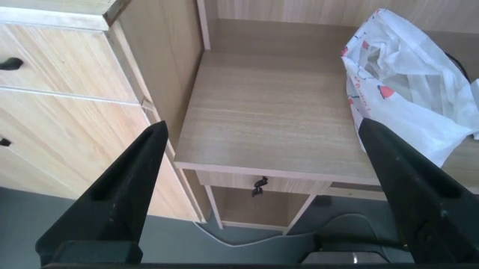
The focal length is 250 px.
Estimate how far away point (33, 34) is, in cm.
28.8
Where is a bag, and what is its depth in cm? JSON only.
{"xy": [405, 82], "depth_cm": 53.8}
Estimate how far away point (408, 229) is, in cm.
9.3
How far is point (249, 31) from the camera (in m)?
0.642
